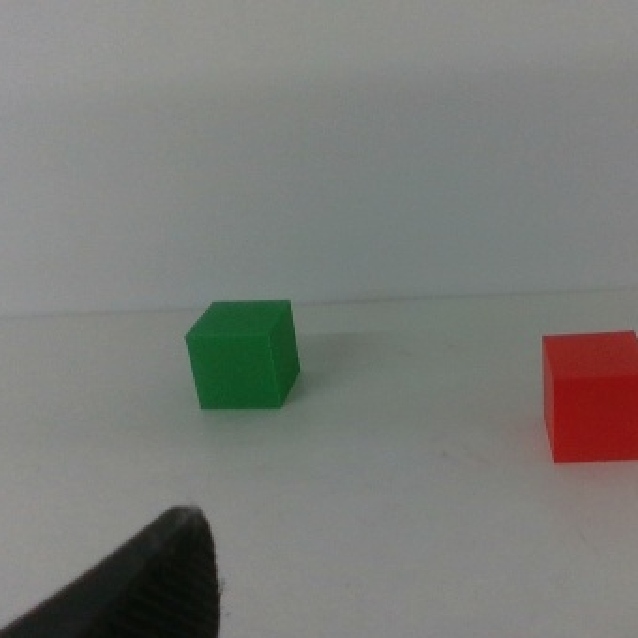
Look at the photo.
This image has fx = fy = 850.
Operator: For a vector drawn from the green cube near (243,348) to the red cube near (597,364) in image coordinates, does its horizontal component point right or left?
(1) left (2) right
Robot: 2
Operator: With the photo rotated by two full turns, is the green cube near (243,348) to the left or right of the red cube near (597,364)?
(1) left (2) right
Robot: 1
